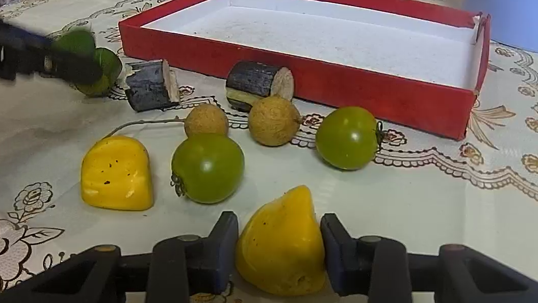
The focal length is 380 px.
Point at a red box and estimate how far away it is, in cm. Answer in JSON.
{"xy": [410, 60], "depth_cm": 32.2}
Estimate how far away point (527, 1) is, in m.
0.35
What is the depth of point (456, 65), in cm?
31.2
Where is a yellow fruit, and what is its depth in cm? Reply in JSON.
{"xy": [279, 249], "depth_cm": 12.0}
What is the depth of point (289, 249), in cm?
11.9
